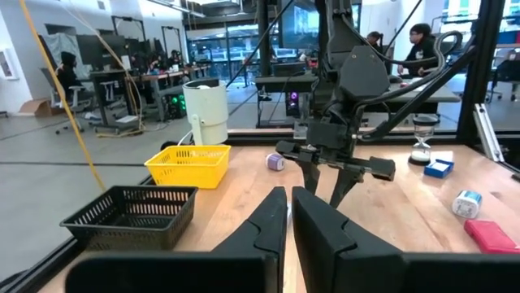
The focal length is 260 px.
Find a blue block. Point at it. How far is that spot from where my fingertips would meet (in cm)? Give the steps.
Where the fingertips would meet: at (286, 195), depth ≈ 11.0 cm
Blue block: at (437, 170), depth ≈ 50.7 cm
Forward = object depth - fingertip depth = 50.7 - 11.0 = 39.7 cm
Right of the fingertips ≈ 33.0 cm
Down from the fingertips ≈ 2.2 cm
Straight-line distance = sqrt(forward^2 + right^2 + down^2) = sqrt(39.7^2 + 33.0^2 + 2.2^2) = 51.7 cm
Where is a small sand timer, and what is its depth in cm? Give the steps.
Position in the image: (425, 122)
Edge pixels: (421, 165), (426, 116)
Span in pixels = sqrt((426 - 421)^2 + (165 - 116)^2) = 49 px
Physical span ≈ 10.6 cm
Depth = focal length * physical span / span in pixels = 260 * 10.6 / 49 = 56.2 cm
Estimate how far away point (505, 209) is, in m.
0.404
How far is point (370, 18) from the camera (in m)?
3.643
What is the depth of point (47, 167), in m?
2.958
